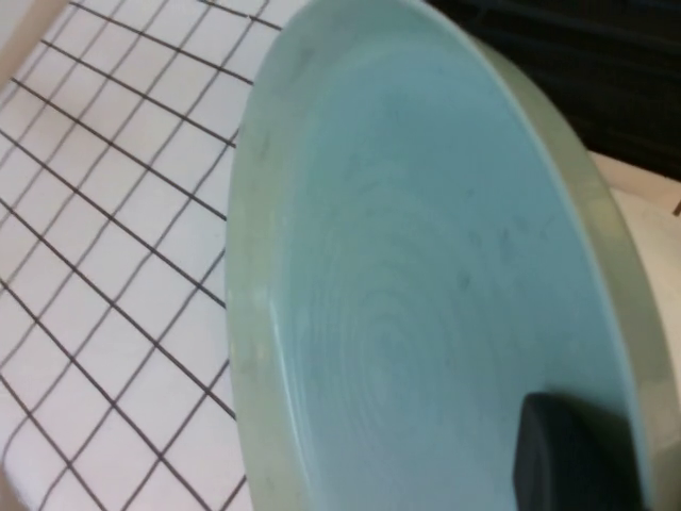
- What depth does the camera see the spot at x=136, y=44 at? Report lengths in millimetres. Roughly is fine. Leave out the unit.
= 404
- how far away is the gridded table at x=116, y=246 from the camera in this shot
Report lengths in millimetres. Roughly is fine. Leave out the unit.
= 348
- Depth to the spot at x=211, y=388, please. Report lengths in millimetres. Roughly is fine. Leave out the unit.
= 292
- What's the distance to the spot at x=183, y=111 from the camera position? Report lengths in millimetres. Roughly is fine. Leave out the unit.
= 365
- Which one is closer up, the spot at x=581, y=117 or the spot at x=149, y=146?
= spot at x=581, y=117
- I need the actual distance from the gridded table at x=116, y=246 to the spot at x=211, y=388, not the on-screen one. Report lengths in millimetres. Roughly is fine. Leave out the unit.
= 106
